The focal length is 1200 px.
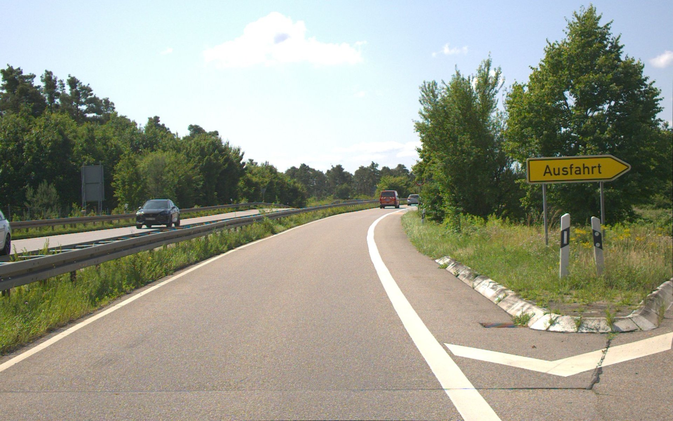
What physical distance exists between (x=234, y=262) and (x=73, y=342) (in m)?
15.2

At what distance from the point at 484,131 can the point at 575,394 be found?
35.5 meters

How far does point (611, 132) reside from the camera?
3311 cm

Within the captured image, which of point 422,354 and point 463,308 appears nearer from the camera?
point 422,354

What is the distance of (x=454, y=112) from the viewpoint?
45.6 meters

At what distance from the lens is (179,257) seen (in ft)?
82.7

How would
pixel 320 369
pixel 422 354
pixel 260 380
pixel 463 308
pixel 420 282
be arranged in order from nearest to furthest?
pixel 260 380 → pixel 320 369 → pixel 422 354 → pixel 463 308 → pixel 420 282

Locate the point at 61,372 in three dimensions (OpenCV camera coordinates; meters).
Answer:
(-2.49, 1.51, 10.98)

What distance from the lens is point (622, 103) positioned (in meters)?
33.9

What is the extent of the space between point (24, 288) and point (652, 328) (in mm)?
7314

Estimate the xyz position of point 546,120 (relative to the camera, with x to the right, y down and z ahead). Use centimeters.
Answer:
(599, -240, 3382)

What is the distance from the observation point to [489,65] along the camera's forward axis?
45.1 metres

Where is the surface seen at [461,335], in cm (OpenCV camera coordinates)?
(142, 144, 1342)

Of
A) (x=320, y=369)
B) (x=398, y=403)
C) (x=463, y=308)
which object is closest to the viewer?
(x=398, y=403)

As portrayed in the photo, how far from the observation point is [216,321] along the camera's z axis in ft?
49.7

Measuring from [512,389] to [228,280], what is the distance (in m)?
12.8

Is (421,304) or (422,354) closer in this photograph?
(422,354)

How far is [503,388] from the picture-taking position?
384 inches

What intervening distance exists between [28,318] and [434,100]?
33.4 meters

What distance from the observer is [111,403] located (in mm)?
9308

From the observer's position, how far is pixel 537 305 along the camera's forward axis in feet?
50.0

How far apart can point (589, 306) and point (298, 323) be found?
140 inches
